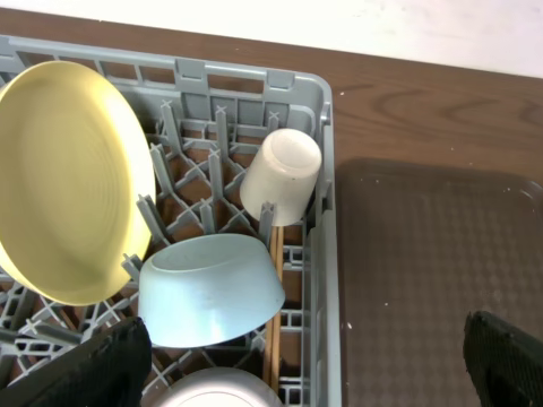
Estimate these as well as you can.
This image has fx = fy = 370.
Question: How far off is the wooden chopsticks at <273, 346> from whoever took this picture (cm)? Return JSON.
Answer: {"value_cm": 33}

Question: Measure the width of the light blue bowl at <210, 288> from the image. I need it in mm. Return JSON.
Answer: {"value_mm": 104}

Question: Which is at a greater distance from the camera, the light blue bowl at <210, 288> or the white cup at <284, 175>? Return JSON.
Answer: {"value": "white cup"}

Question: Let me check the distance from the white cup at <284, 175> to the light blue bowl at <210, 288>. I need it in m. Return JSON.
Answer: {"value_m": 0.12}

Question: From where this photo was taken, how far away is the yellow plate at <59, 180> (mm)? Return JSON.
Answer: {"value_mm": 280}

